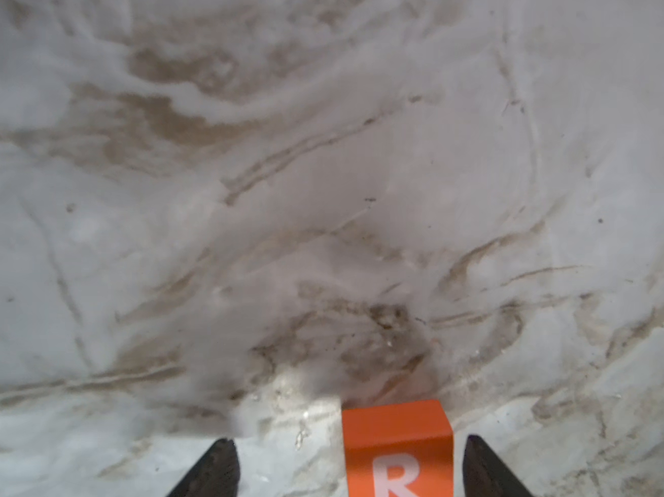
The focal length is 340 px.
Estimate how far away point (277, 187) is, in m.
0.09
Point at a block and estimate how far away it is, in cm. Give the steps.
Position in the image: (399, 436)
Opposite edges: (346, 470), (453, 460)
Span in the image = √((453 − 346)² + (470 − 460)²) = 107 px
Actual span ≈ 2.9 cm
Distance from the camera = focal length × actual span ÷ span in the image = 340 × 2.9 ÷ 107 = 9.2 cm
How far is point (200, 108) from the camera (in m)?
0.08
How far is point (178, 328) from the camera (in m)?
0.09
